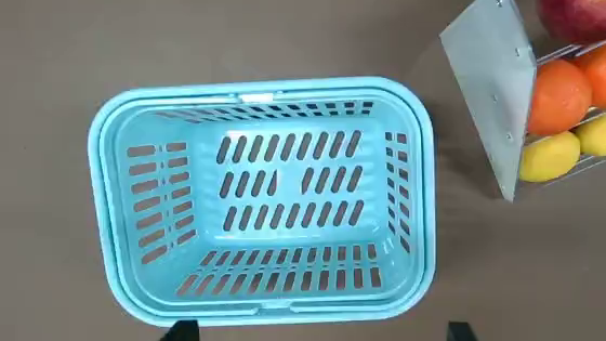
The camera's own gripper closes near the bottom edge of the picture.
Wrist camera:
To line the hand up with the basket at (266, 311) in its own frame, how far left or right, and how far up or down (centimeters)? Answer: left 7.7 cm; down 10.0 cm
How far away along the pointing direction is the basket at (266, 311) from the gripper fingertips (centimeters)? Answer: approx. 25.0 cm
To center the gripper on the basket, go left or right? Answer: left
